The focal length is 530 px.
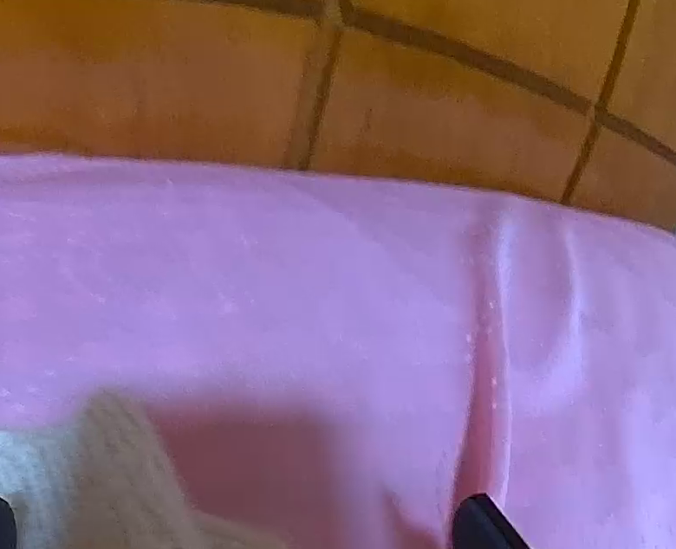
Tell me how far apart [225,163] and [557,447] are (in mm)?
399

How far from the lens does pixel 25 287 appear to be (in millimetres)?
211

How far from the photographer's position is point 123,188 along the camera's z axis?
0.325 meters

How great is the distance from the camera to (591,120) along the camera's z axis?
2.249ft

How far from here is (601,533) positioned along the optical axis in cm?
19.1

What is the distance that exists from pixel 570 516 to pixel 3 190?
353 millimetres

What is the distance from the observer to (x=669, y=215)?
0.897m

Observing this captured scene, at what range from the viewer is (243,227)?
318 mm

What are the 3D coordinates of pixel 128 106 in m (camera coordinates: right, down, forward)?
(-0.176, -0.155, 0.436)

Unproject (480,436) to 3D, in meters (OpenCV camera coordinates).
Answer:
(0.063, 0.067, 0.219)

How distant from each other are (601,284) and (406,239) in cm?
20.5

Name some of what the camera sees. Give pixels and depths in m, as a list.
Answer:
- pink cover [146,276]: 0.246 m

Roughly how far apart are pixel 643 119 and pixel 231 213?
2.352 feet

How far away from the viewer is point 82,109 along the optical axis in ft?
1.366

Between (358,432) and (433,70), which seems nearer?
(358,432)

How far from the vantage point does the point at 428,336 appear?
275 millimetres

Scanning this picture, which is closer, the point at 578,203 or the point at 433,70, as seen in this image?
the point at 433,70

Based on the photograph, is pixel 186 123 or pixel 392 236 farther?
pixel 186 123
